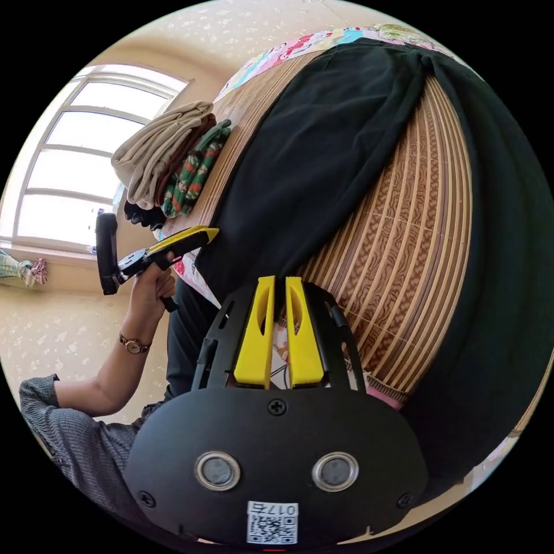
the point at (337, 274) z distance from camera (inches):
5.5
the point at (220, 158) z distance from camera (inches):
11.9
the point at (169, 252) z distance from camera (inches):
7.9
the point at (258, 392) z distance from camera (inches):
1.9
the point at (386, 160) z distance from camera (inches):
4.3
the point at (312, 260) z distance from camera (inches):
6.2
